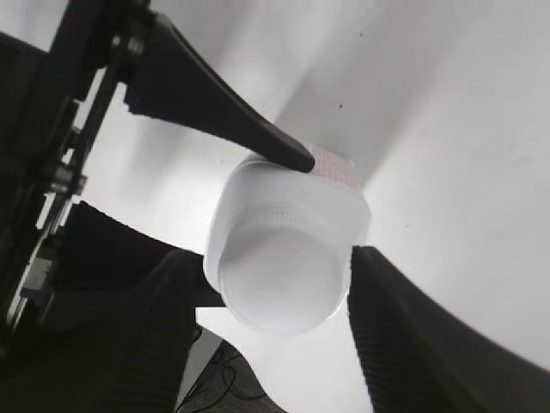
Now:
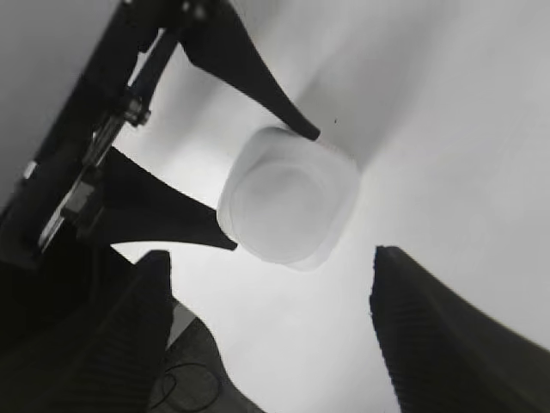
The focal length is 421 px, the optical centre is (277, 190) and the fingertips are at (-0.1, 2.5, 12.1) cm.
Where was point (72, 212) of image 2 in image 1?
[33, 291]
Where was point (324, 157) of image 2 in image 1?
[323, 194]
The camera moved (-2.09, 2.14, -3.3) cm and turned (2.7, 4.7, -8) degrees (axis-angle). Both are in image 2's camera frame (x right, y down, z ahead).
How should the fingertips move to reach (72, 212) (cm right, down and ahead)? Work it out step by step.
Match in image 1: (33, 291)
Lens distortion: small
Corrected for the turn = (33, 291) rotated by (-2.7, -4.7, 8) degrees = (-33, 278)
Disparity in x = -33 - 72 = -105 px
Pixels from centre = -33 - 277 = -310 px
Depth = (focal length * move right - pixels from centre * move ahead) / disparity = (421 * (-2.09) - (-310) * (-3.3)) / (-105) = (-879.89 - 1023) / (-105) = -1902.89 / (-105) = 18.1 cm
Right of the camera = (x - centre x) * depth / focal length = (72 - 277) * 18.1 / 421 = -8.8 cm
Down from the camera = (y - centre y) * depth / focal length = (212 - 190) * 18.1 / 421 = 0.9 cm
From the fingertips = (right, down, depth) - fingertips = (-8.8, 0.9, 18.1) - (-0.1, 2.5, 12.1) = (-8.7, -1.6, 6.0) cm
Would the fingertips close on that exact spot? no
